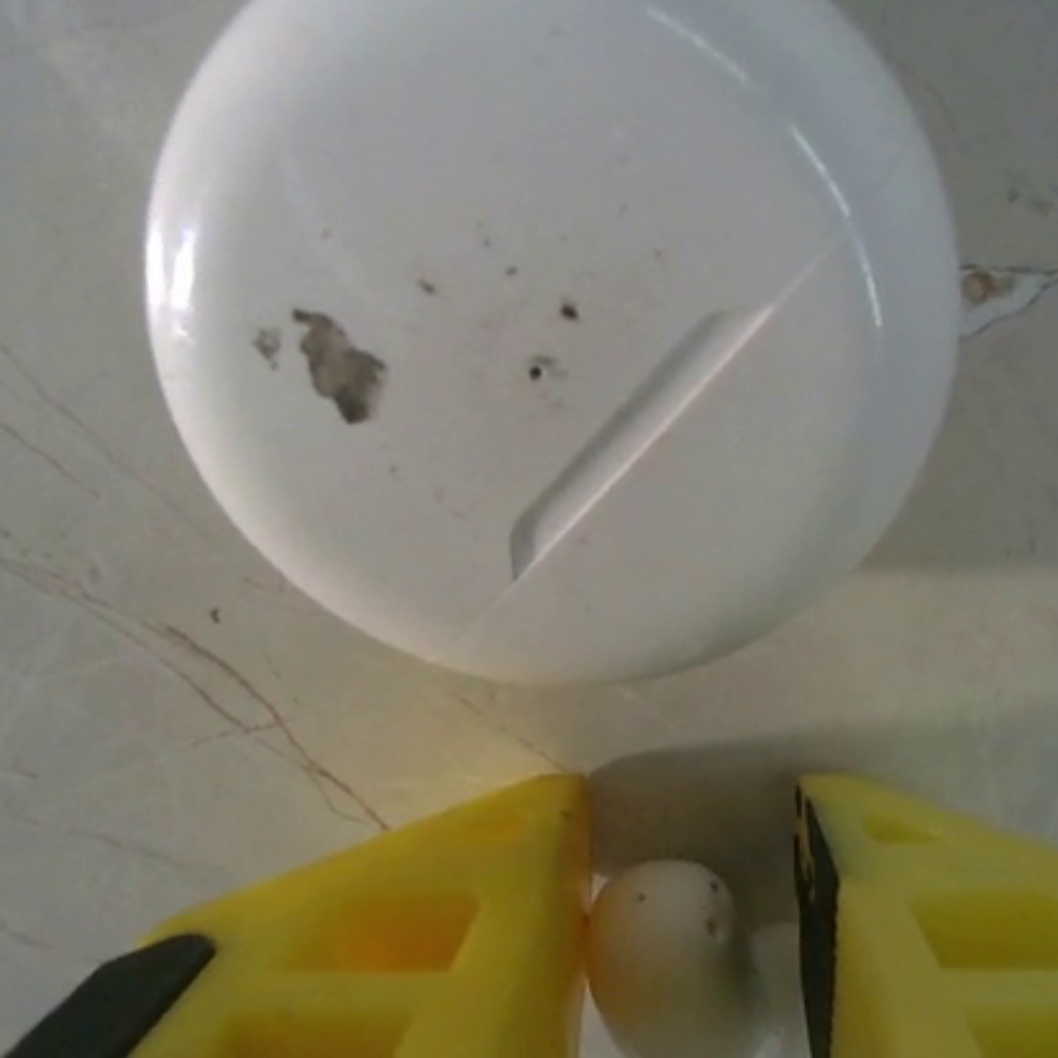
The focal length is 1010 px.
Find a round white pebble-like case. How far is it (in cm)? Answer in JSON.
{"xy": [549, 277], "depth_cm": 5.3}
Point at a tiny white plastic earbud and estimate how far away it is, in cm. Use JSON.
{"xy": [662, 949], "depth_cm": 8.5}
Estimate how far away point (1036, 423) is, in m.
0.078
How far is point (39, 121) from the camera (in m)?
0.069
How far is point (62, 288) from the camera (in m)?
0.074
